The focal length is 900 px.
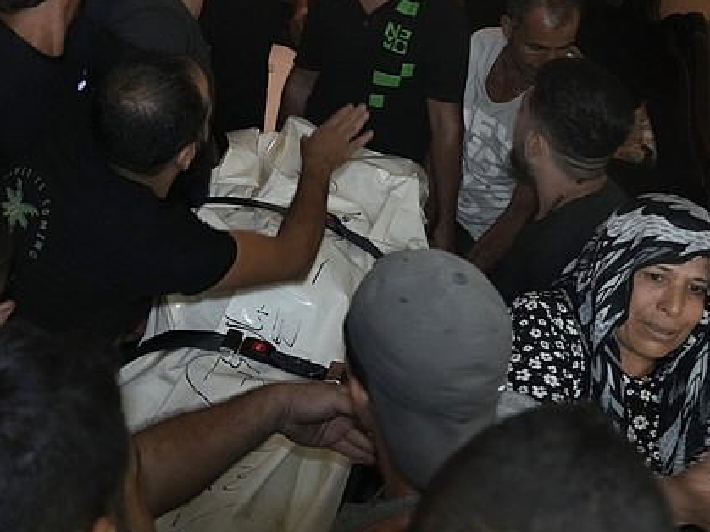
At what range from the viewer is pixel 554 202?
7.11ft

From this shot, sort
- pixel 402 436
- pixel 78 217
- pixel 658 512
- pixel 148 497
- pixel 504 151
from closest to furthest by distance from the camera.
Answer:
1. pixel 658 512
2. pixel 402 436
3. pixel 148 497
4. pixel 78 217
5. pixel 504 151

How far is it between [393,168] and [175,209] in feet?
2.58

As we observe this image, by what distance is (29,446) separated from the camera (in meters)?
0.80

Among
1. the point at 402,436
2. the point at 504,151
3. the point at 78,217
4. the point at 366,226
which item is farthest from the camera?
the point at 504,151

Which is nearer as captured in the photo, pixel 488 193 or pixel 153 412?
pixel 153 412

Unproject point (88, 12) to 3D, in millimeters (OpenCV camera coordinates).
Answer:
(-855, -816, 2779)

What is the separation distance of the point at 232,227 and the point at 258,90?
109 centimetres

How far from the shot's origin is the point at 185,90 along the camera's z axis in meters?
1.74

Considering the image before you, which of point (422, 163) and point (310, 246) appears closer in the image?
point (310, 246)

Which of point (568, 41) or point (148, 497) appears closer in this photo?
point (148, 497)

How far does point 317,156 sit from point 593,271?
632 mm

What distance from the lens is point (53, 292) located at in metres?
1.73

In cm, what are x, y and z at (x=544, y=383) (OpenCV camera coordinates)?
(35, 21, 172)

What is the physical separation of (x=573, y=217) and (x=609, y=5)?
3.82m

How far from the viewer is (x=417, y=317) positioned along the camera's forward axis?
1.13 metres

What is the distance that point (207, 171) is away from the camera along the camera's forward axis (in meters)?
2.30

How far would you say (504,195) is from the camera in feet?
8.98

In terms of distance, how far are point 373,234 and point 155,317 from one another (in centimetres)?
58

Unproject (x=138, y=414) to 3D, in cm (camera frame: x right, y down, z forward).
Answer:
(-41, 28, 170)

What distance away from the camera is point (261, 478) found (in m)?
1.63

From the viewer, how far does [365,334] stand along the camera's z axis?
119 cm

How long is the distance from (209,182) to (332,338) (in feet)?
2.01
